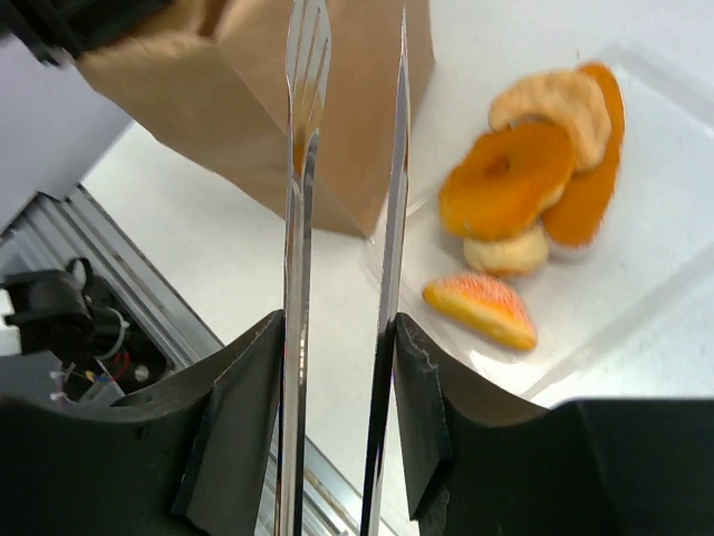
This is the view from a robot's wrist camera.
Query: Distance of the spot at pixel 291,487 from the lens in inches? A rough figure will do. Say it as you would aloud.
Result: five inches
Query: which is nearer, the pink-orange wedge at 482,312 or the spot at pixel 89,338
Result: the pink-orange wedge at 482,312
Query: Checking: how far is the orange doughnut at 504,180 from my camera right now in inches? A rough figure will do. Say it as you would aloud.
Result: sixteen inches
